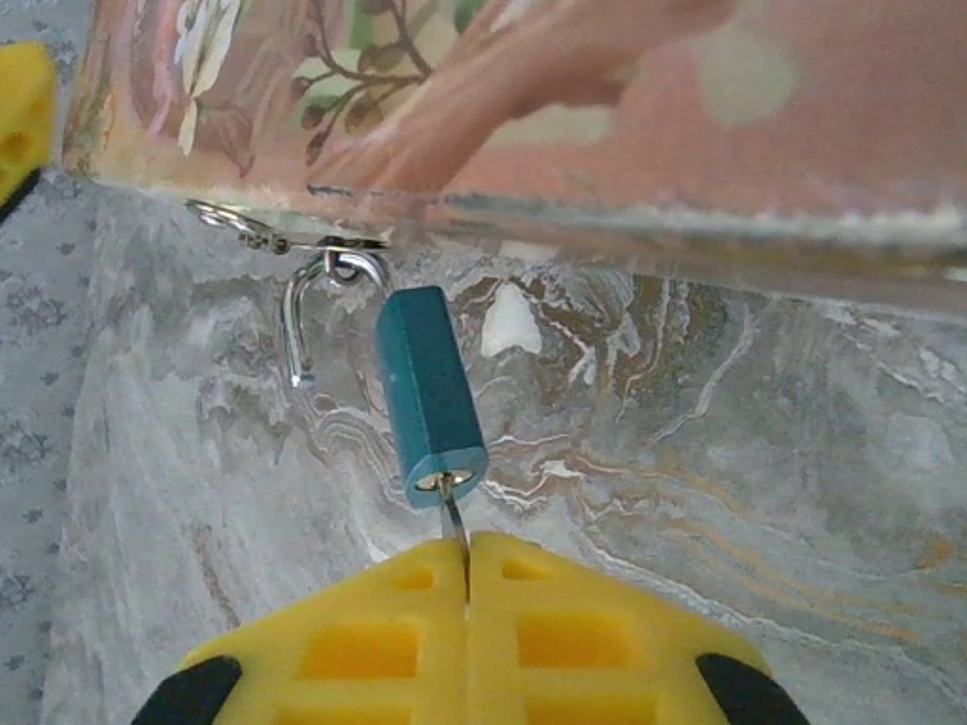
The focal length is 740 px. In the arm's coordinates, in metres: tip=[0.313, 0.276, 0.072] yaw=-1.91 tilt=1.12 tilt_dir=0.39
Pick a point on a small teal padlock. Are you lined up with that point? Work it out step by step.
Small teal padlock: at (429, 401)
Where the gripper would land if lowered straight down: (728, 557)
Offset right in the picture: about -0.003 m
Offset up in the picture: about 0.023 m
Picture right, in the arm's axes = (cos(yaw), sin(yaw)) = (cos(-1.91), sin(-1.91)) = (-0.333, -0.943)
Picture up, in the arm's axes = (-sin(yaw), cos(yaw)) = (0.943, -0.333)
Move = offset right * picture right + offset up * picture up = -0.003 * (-0.333, -0.943) + 0.023 * (0.943, -0.333) = (0.023, -0.005) m
New position = tip + move = (0.313, 0.276) + (0.023, -0.005) = (0.336, 0.271) m
Length of the move = sqrt(0.023^2 + (-0.005)^2) = 0.024 m
Lined up (within 0.02 m)? 0.024 >= 0.02, so no
